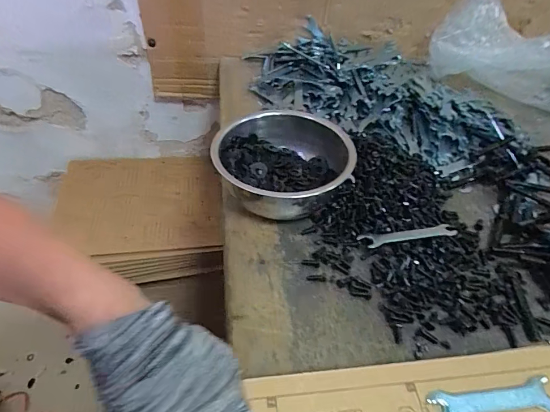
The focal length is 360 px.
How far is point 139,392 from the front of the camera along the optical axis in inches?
7.96

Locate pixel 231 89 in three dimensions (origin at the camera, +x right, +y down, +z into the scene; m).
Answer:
(-0.084, -0.227, 0.702)

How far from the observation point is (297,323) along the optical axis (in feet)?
1.178

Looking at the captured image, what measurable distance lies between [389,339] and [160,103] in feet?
2.337

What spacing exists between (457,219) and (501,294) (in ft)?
0.377

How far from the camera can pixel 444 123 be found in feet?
1.954

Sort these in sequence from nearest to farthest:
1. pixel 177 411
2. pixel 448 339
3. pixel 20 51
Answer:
pixel 177 411 → pixel 448 339 → pixel 20 51

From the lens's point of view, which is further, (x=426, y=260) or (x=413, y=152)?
(x=413, y=152)

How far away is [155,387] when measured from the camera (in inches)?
8.01

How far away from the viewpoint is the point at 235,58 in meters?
0.770

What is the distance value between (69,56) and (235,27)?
1.137 feet

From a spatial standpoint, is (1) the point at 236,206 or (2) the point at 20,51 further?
(2) the point at 20,51

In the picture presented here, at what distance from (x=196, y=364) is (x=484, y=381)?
248mm

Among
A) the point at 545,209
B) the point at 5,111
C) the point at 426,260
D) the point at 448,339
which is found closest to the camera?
the point at 448,339

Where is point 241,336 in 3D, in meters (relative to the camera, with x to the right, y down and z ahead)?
(-0.033, 0.125, 0.345)

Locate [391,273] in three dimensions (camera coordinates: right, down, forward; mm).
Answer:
(129, 75, 398)

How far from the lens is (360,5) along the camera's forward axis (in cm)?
78.6

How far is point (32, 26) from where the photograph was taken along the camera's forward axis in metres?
0.695

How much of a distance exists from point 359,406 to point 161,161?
2.606ft

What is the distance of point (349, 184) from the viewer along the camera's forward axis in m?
0.478

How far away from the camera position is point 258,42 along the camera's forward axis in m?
0.796

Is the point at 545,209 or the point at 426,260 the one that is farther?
the point at 545,209

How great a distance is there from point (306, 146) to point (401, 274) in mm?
227
